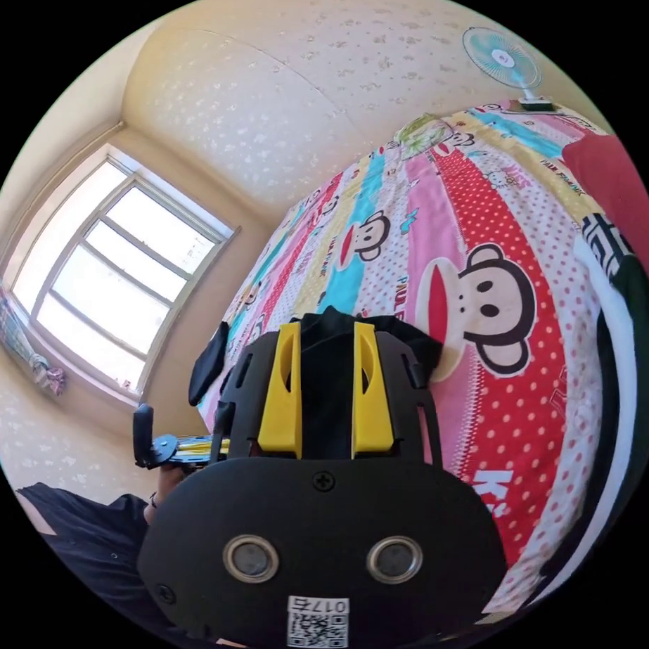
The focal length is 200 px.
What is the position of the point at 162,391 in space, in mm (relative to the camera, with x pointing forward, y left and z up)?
(1323, 1426, -575)

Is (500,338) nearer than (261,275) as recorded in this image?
Yes

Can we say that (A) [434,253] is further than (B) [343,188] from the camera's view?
No

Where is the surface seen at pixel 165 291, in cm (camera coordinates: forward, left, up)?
(152.2, 152.4, 32.6)

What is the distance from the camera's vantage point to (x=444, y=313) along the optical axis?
0.889 feet

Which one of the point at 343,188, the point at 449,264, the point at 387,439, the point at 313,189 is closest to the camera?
the point at 387,439

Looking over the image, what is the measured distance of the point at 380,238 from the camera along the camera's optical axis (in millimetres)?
497

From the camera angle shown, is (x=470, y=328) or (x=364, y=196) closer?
(x=470, y=328)

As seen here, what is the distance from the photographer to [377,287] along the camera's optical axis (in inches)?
16.47

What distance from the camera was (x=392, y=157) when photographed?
0.798m

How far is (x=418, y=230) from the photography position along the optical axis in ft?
1.335

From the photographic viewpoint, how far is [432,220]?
1.267 feet

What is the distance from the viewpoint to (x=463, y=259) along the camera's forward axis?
0.936ft

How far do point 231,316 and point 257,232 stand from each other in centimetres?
128.3

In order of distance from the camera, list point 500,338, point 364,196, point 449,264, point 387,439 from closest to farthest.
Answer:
point 387,439, point 500,338, point 449,264, point 364,196

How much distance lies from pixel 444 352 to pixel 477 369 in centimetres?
5.4

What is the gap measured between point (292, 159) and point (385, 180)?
3.572ft

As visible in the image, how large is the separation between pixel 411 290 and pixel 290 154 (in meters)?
1.648

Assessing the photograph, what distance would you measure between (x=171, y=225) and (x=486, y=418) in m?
2.541

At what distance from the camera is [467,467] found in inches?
5.64

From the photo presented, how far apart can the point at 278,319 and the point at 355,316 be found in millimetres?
316

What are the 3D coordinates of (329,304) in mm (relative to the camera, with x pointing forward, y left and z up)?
(505, -13, 52)

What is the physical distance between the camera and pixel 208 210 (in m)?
1.607
